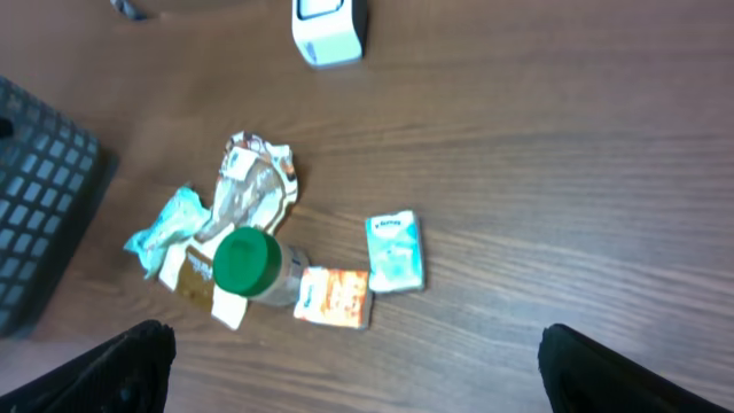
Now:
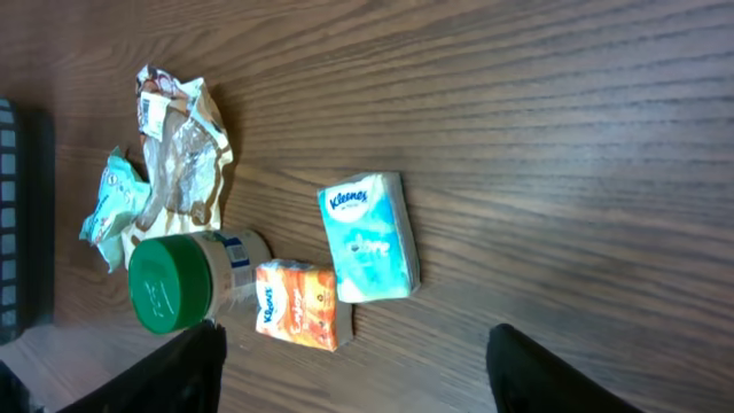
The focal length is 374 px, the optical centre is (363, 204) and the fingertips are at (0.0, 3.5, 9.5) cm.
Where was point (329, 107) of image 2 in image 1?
[375, 176]
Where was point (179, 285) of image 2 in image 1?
[266, 257]
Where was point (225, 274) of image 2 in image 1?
[288, 264]
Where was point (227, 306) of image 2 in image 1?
[279, 291]
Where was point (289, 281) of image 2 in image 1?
[331, 277]
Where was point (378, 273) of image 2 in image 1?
[402, 268]
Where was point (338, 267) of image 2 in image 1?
[374, 265]
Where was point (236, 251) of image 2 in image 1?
[295, 253]
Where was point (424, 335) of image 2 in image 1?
[423, 322]
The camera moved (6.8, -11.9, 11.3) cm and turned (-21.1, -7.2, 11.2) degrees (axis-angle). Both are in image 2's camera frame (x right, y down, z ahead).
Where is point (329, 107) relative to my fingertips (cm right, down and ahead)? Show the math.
In image 1: (375, 176)
Lens distortion: small
Corrected for the turn = (375, 176) rotated by (21.1, 7.2, -11.2) degrees = (405, 19)
Disparity in y = 19 - 107 = -88 px
Pixels from centre = 19 - 204 = -185 px
Depth = (focal length * move down - pixels from centre * move ahead) / disparity = (374 * (-11.9) - (-185) * 11.3) / (-88) = (-4450.6 - (-2090.5)) / (-88) = -2360.1 / (-88) = 26.8 cm
Right of the camera = (x - centre x) * depth / focal length = (329 - 363) * 26.8 / 374 = -2.4 cm
Down from the camera = (y - centre y) * depth / focal length = (107 - 204) * 26.8 / 374 = -7.0 cm
From the fingertips = (right, down, depth) - fingertips = (-2.4, -7.0, 26.8) - (0.0, 3.5, 9.5) = (-2.4, -10.5, 17.3) cm
Between the fingers? no
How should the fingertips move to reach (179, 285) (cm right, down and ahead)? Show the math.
In image 1: (266, 257)
Lens distortion: small
Corrected for the turn = (266, 257) rotated by (21.1, 7.2, -11.2) degrees = (313, 132)
Disparity in y = 132 - 285 = -153 px
Pixels from centre = 132 - 204 = -72 px
Depth = (focal length * move down - pixels from centre * move ahead) / disparity = (374 * (-11.9) - (-72) * 11.3) / (-153) = (-4450.6 - (-813.6)) / (-153) = -3637 / (-153) = 23.8 cm
Right of the camera = (x - centre x) * depth / focal length = (179 - 363) * 23.8 / 374 = -11.7 cm
Down from the camera = (y - centre y) * depth / focal length = (285 - 204) * 23.8 / 374 = 5.2 cm
From the fingertips = (right, down, depth) - fingertips = (-11.7, 5.2, 23.8) - (0.0, 3.5, 9.5) = (-11.7, 1.7, 14.3) cm
Between the fingers? no
